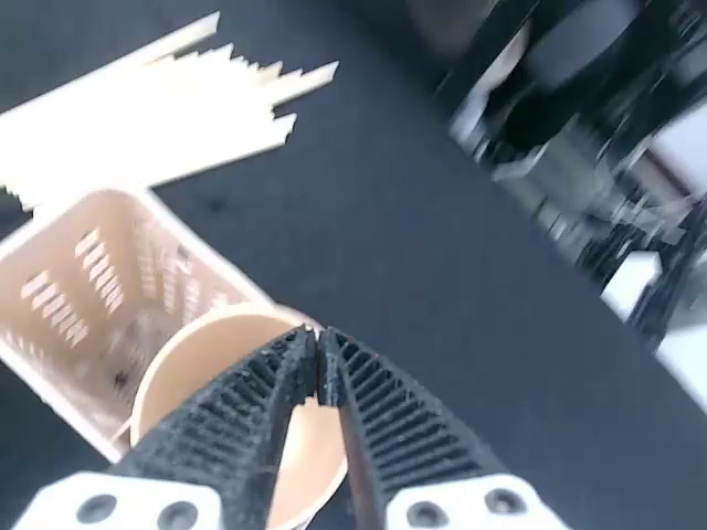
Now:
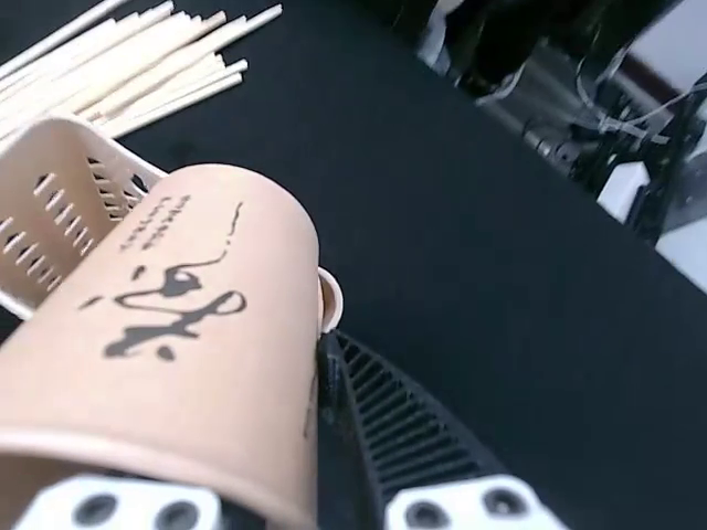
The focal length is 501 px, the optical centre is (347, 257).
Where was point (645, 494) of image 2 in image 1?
out of view
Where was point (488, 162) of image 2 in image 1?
[514, 256]
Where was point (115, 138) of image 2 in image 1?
[154, 189]
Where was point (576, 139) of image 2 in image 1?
[589, 222]
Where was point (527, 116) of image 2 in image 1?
[544, 194]
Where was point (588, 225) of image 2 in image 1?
[605, 333]
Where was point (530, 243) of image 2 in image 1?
[547, 344]
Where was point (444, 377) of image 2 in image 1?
hidden
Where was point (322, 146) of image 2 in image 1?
[352, 218]
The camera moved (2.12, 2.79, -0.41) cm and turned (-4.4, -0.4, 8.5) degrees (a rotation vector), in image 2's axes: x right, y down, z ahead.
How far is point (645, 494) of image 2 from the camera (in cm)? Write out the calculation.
In image 1: out of view, so can't triangulate
Depth by eye ≈ 39.3 cm
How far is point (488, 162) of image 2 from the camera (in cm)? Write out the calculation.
In image 1: (514, 256)
Lens distortion: small
Without the rotation = (514, 256) rotated by (4.4, 0.4, -8.5) degrees = (514, 192)
Parallax in y = 192 - 162 = 30 px
Pixels from centre = 192 - 257 = -65 px
Depth = (focal length × move down - pixels from centre × move ahead) / parallax = (501 × 2.79 - (-65) × (-0.41)) / 30 = (1397.79 - 26.65) / 30 = 1371.14 / 30 = 45.7 cm
